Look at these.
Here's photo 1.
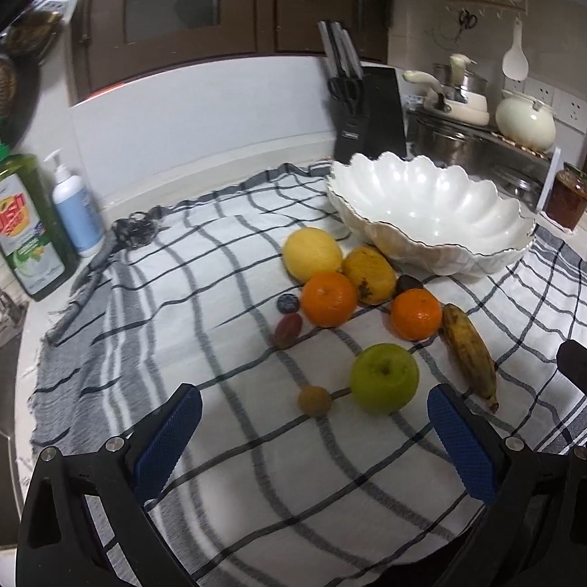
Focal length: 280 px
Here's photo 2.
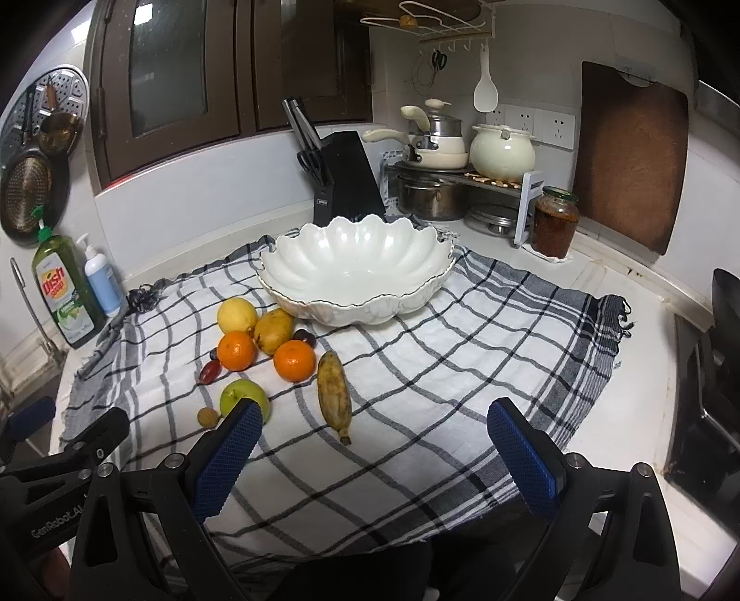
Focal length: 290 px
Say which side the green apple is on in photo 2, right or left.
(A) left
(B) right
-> A
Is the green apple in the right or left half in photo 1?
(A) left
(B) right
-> B
